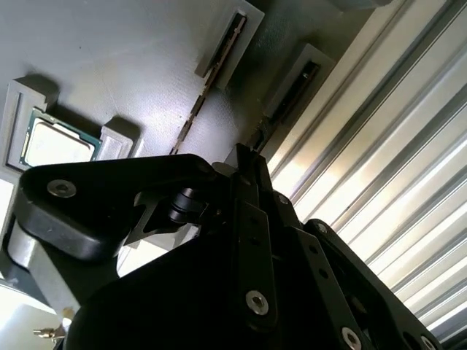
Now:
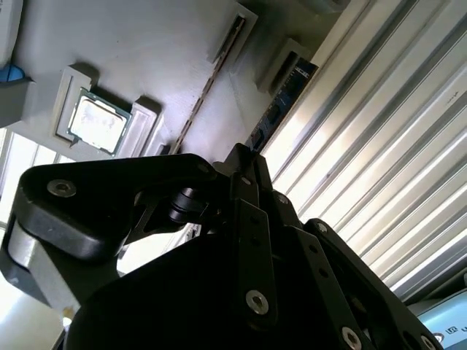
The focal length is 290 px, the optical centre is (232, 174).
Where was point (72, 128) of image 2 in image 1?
[26, 158]
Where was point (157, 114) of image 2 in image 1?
[133, 141]
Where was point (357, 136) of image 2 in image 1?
[387, 165]
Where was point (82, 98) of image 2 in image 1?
[36, 120]
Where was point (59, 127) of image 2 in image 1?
[10, 156]
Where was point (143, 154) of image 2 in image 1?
hidden
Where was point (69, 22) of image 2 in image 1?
[14, 22]
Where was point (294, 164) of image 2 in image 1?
[307, 198]
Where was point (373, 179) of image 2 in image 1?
[404, 215]
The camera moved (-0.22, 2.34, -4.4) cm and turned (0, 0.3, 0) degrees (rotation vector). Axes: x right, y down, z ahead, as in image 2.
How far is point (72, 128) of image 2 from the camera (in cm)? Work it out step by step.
In image 1: (26, 158)
Lens distortion: small
Corrected for the turn = (26, 158) rotated by (0, -0.3, 0) degrees = (24, 158)
Parallax in x = 24 − 72 = -48 px
Pixels from centre = 24 − 232 = -208 px
Depth = (focal length × move right − pixels from centre × move ahead) ÷ parallax = (290 × (-0.22) − (-208) × (-4.4)) ÷ (-48) = (-63.8 − 915.2) ÷ (-48) = -979 ÷ (-48) = 20.4 cm
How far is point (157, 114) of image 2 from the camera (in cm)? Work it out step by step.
In image 1: (133, 141)
Lens distortion: small
Corrected for the turn = (133, 141) rotated by (0, -0.3, 0) degrees = (131, 141)
Parallax in y = 141 − 114 = 27 px
Pixels from centre = 141 − 174 = -33 px
Depth = (focal length × move down − pixels from centre × move ahead) ÷ parallax = (290 × 2.34 − (-33) × (-4.4)) ÷ 27 = (678.6 − 145.2) ÷ 27 = 533.4 ÷ 27 = 19.8 cm
